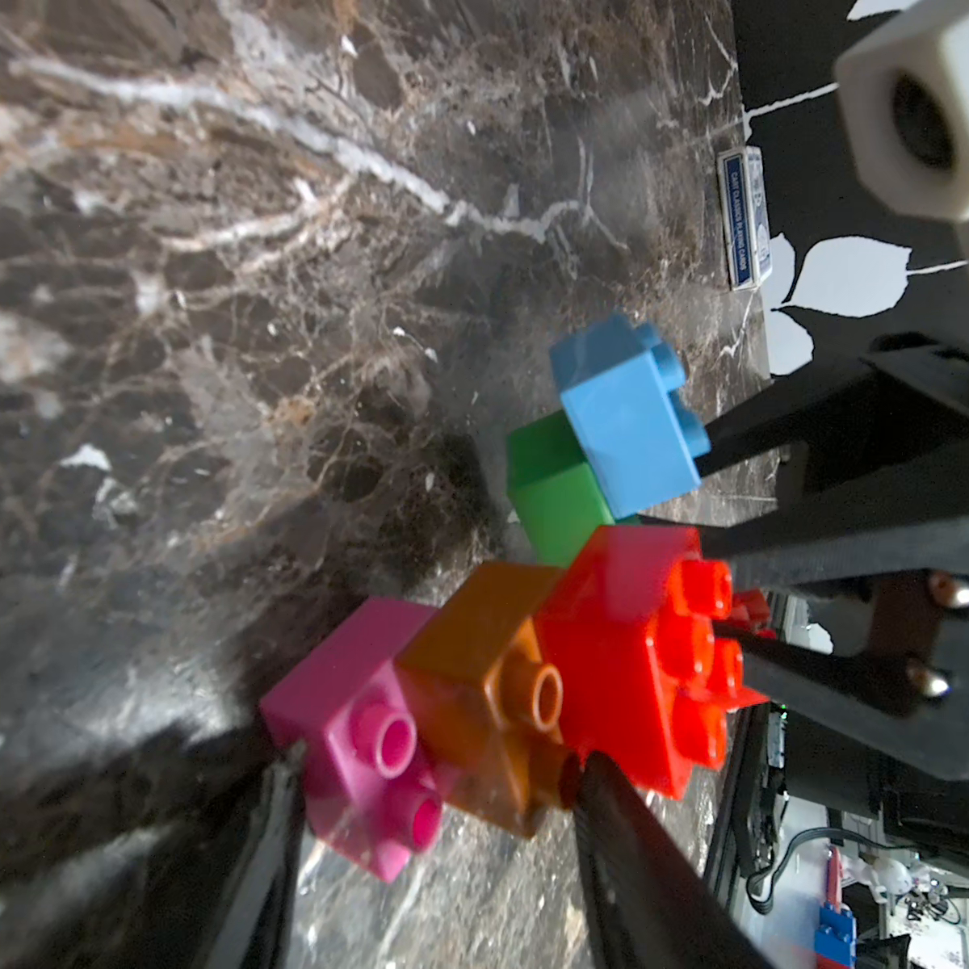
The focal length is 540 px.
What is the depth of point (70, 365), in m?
0.08
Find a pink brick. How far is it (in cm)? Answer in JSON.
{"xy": [372, 802], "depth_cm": 9.0}
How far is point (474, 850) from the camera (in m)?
0.14
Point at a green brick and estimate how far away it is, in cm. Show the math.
Pixel: (550, 486)
Edges: (515, 509), (593, 473)
Span in pixels = sqrt((593 - 515)^2 + (509 - 473)^2) = 86 px
Physical span: about 1.9 cm
Depth = focal length * physical span / span in pixels = 540 * 1.9 / 86 = 11.9 cm
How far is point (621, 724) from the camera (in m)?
0.09
